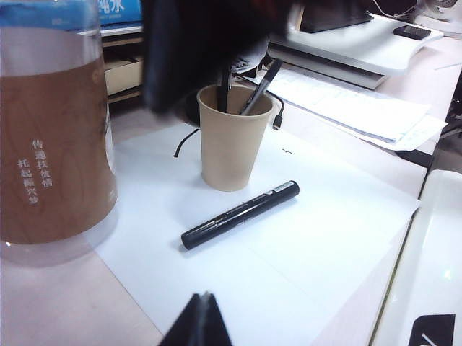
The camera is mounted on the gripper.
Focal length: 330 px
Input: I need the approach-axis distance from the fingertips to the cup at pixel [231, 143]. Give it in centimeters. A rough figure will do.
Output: Approximately 21 cm.
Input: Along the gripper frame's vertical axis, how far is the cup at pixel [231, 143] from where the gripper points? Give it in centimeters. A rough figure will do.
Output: The up/down offset of the cup at pixel [231, 143] from the tool axis, in the tool frame, is 4 cm down.
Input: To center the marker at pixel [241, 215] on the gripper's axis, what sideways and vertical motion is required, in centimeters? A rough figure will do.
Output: Shift 1 cm to the right and 10 cm down.
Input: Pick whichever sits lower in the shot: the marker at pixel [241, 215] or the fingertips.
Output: In the shot, the fingertips appear lower than the marker at pixel [241, 215].
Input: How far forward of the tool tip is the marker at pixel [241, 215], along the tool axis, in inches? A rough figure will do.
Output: Something like 7 in.
